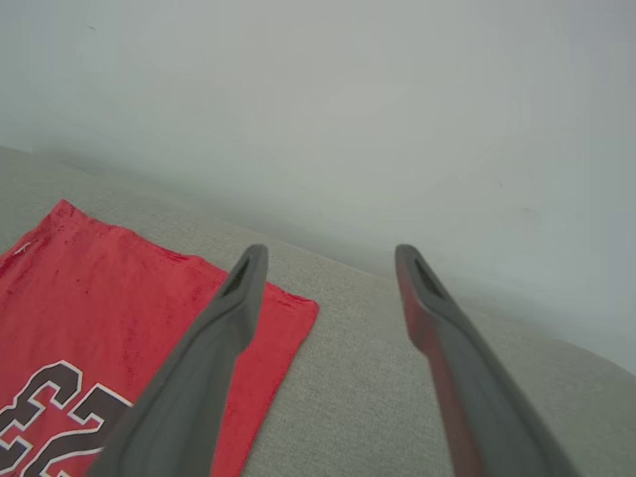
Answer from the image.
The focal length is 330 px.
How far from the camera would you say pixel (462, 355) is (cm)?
6.8 centimetres.
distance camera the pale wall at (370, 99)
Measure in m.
0.385 metres.
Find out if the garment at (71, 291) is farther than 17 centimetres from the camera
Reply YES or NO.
YES.
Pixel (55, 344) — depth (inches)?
11.0 inches.
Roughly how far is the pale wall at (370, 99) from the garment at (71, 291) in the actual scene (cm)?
38.2 centimetres.
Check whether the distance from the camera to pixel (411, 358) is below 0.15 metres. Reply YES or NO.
NO.
